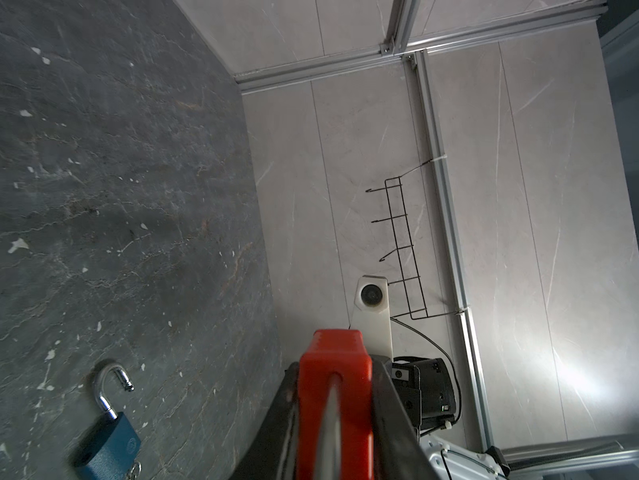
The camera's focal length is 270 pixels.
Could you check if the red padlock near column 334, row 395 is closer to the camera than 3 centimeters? No
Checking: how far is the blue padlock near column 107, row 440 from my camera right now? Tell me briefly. 21.9 centimeters or so.
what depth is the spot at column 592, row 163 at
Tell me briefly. 63.0 centimeters.
